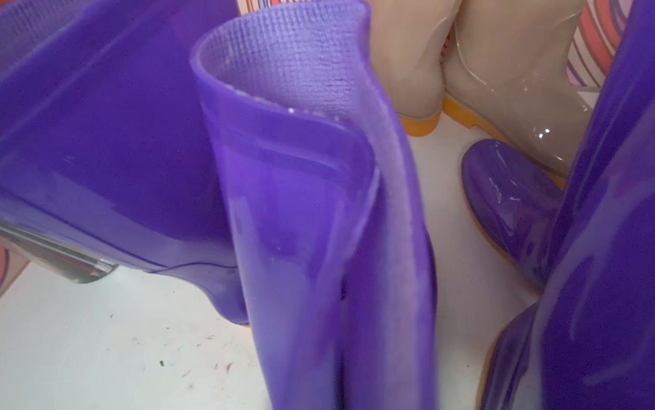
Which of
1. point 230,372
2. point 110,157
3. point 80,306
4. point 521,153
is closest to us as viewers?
point 110,157

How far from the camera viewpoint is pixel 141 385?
32.6 centimetres

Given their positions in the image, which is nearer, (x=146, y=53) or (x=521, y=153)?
(x=146, y=53)

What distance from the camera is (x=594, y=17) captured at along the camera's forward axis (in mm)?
372

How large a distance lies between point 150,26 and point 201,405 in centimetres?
28.7

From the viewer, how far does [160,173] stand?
166 mm

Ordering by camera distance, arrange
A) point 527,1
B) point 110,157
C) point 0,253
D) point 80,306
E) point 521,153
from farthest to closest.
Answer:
1. point 0,253
2. point 80,306
3. point 521,153
4. point 527,1
5. point 110,157

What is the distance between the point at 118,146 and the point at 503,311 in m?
0.313

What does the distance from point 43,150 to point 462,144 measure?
0.392 m

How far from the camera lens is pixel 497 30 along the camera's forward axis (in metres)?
0.298

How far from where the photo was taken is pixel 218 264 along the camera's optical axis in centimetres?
22.5

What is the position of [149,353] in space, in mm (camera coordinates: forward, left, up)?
(339, 172, -132)

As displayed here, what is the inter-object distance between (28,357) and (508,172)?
1.696 ft

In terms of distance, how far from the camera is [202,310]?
0.351m

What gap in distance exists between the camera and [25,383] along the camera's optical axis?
0.350 metres

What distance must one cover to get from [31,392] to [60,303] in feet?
0.268

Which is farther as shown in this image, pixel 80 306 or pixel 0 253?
pixel 0 253

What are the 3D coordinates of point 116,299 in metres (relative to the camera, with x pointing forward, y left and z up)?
(0.378, 0.229, -0.093)

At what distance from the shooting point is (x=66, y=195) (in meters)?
0.140

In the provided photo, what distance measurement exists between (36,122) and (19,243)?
28.7 centimetres

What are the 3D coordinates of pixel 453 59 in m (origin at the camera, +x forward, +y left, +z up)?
(0.364, -0.150, 0.162)

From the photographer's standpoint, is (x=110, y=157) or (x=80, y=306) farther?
(x=80, y=306)

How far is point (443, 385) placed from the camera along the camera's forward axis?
7.7cm
